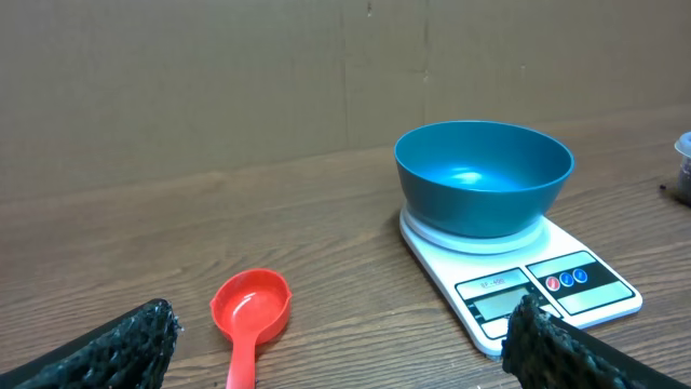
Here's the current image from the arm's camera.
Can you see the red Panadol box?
No
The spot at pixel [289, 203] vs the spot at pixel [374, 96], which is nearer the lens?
The spot at pixel [289, 203] is the nearer one.
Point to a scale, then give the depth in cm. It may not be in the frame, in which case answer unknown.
[540, 269], 31.3 cm
